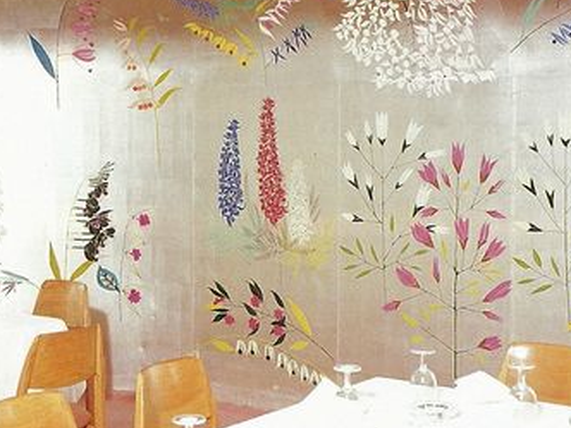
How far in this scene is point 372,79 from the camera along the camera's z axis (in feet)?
18.9

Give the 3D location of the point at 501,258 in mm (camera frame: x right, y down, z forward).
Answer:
(1084, 225, 5368)

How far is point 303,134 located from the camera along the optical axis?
6.03 metres

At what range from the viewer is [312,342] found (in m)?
6.09

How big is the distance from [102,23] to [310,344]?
2356 mm

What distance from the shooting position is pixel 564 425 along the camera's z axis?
306 centimetres

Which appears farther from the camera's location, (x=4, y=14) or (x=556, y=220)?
(x=4, y=14)

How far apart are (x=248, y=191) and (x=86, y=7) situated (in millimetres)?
1523

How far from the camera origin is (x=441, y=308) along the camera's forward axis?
558cm

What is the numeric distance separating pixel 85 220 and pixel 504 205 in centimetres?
273

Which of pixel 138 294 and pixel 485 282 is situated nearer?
pixel 485 282

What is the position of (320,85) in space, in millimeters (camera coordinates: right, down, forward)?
(196, -723, 5942)

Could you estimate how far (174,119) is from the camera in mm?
6533

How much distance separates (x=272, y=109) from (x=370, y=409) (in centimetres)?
312

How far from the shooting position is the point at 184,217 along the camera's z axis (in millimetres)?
6548

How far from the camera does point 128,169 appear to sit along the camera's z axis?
21.9ft

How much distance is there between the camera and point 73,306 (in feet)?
17.7

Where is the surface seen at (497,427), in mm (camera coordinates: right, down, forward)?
(609, 613, 3061)

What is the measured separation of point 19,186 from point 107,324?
104cm

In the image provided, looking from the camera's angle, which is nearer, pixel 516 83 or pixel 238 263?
pixel 516 83

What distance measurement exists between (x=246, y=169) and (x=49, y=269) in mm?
1463
